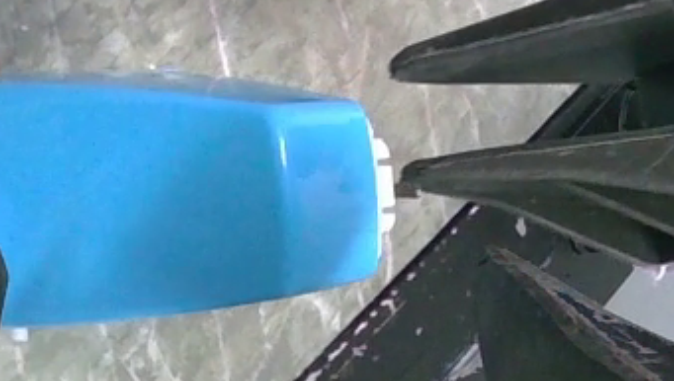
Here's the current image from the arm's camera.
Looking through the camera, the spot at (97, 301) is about 19.2 cm away.
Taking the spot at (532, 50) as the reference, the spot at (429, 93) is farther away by 26.4 cm.
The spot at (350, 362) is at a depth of 43.7 cm.
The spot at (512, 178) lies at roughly 20.7 cm from the camera.
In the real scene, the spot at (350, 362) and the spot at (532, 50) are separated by 26.0 cm, point to point.
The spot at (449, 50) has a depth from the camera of 21.4 cm.
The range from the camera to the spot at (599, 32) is 20.5 cm.
